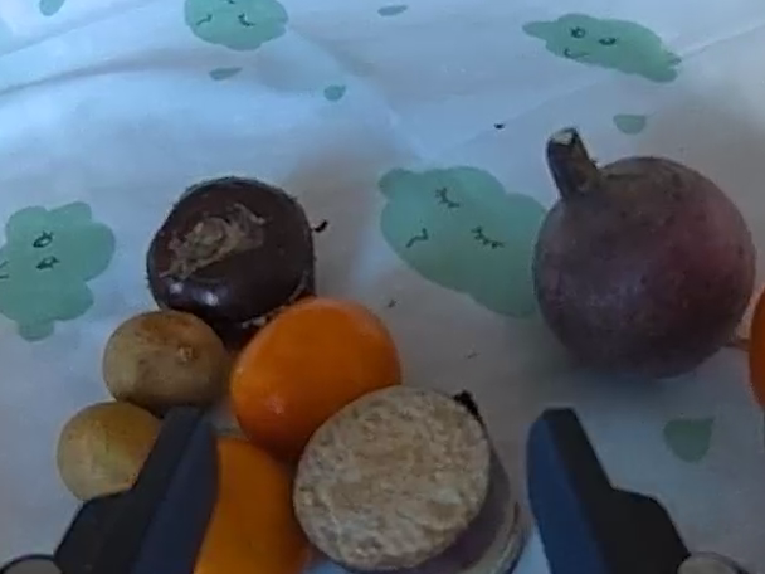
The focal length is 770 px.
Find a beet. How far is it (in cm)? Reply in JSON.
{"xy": [642, 268], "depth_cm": 14.3}
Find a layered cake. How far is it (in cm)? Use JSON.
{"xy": [409, 520], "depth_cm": 11.7}
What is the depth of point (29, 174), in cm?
26.7
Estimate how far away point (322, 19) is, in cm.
33.4
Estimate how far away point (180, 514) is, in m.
0.10
